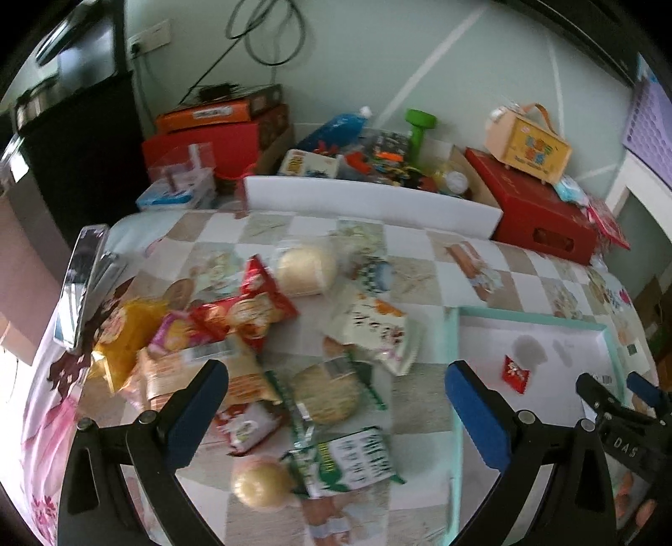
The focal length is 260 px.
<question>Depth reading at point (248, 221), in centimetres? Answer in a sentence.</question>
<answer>The estimated depth of point (248, 221) from the camera is 33.3 cm.</answer>
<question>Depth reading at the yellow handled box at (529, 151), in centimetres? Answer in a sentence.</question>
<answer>The estimated depth of the yellow handled box at (529, 151) from the camera is 41.0 cm.</answer>
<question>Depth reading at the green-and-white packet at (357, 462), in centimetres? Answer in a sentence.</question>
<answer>The estimated depth of the green-and-white packet at (357, 462) from the camera is 14.9 cm.</answer>
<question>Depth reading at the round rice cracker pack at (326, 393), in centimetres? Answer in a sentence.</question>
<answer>The estimated depth of the round rice cracker pack at (326, 393) from the camera is 18.2 cm.</answer>
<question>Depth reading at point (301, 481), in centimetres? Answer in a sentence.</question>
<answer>The estimated depth of point (301, 481) from the camera is 14.4 cm.</answer>
